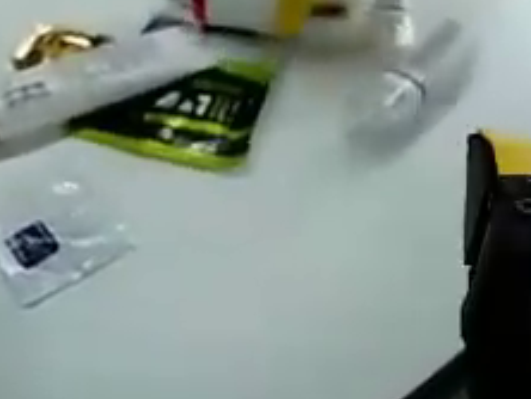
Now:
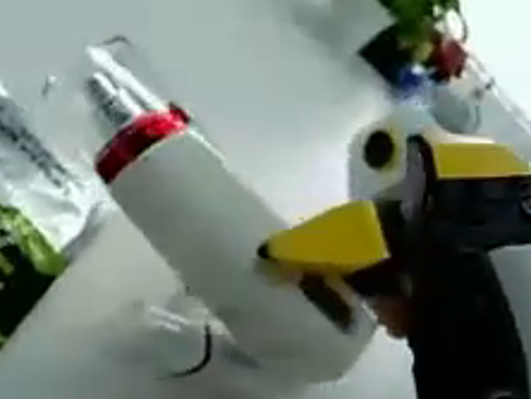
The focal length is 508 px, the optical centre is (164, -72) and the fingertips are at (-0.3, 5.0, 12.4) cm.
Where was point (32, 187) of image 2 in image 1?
[229, 45]
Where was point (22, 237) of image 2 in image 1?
[238, 71]
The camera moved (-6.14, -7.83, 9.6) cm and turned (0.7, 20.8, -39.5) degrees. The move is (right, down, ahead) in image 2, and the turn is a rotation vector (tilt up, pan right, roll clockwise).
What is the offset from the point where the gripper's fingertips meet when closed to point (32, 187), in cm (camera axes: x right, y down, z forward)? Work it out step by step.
In image 1: (229, 45)
Lens distortion: too large to triangulate
Depth by eye ≈ 23.9 cm
Right of the camera ≈ -7.1 cm
Down from the camera ≈ 13.8 cm
Offset = (right, down, depth) - fingertips = (-7.1, 13.8, 23.9) - (-0.3, 5.0, 12.4) = (-6.8, 8.8, 11.5) cm
Between the fingers? no
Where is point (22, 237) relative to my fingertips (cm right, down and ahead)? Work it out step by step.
In image 1: (238, 71)
Lens distortion: too large to triangulate
Depth by eye ≈ 20.7 cm
Right of the camera ≈ -6.9 cm
Down from the camera ≈ 15.1 cm
Offset = (right, down, depth) - fingertips = (-6.9, 15.1, 20.7) - (-0.3, 5.0, 12.4) = (-6.6, 10.1, 8.3) cm
Between the fingers? no
